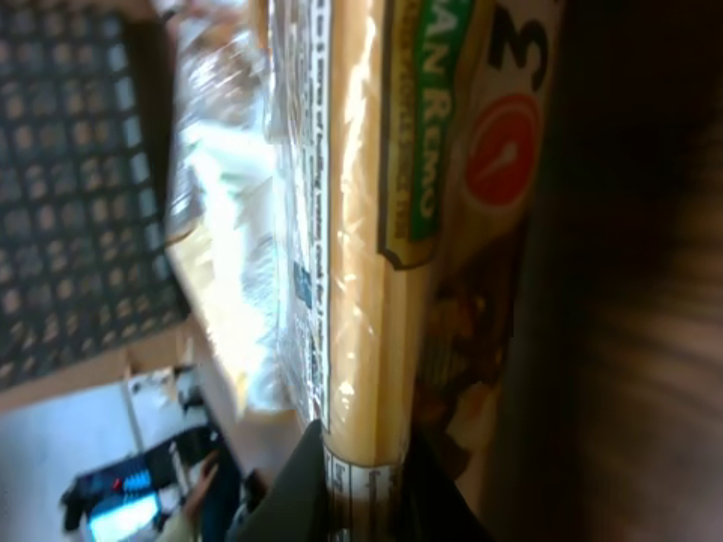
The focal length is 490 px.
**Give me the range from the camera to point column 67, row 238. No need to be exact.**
19 inches

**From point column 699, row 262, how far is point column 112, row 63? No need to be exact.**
21 inches

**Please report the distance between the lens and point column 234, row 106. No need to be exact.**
9 inches

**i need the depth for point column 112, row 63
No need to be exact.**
18 inches

